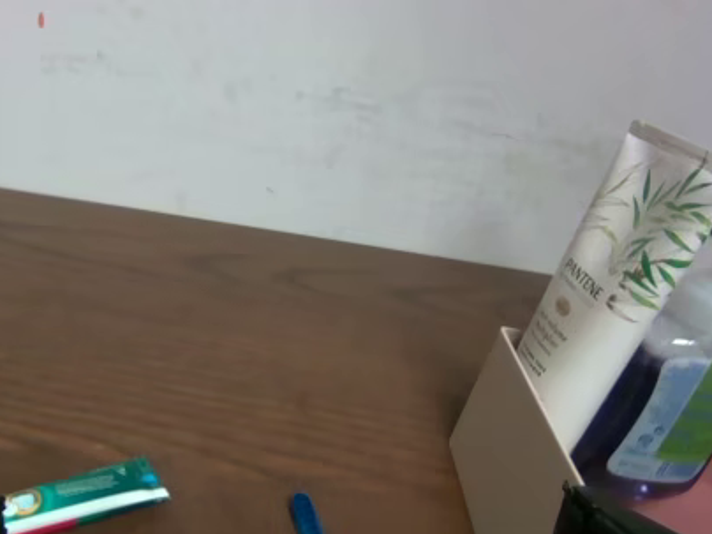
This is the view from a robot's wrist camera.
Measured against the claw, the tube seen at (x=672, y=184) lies right.
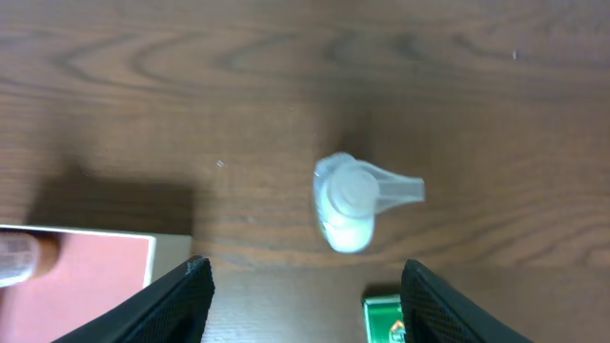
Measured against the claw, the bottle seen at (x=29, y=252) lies left.
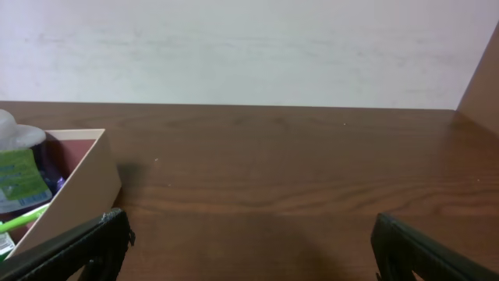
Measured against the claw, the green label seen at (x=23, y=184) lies left.
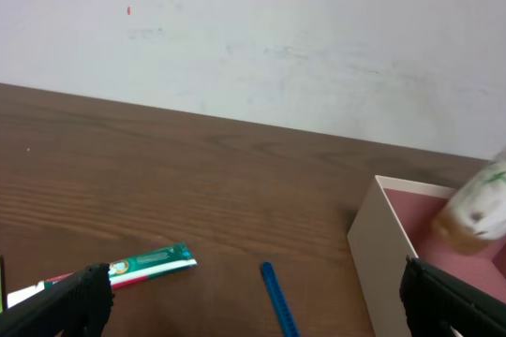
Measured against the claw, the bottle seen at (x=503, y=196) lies right.
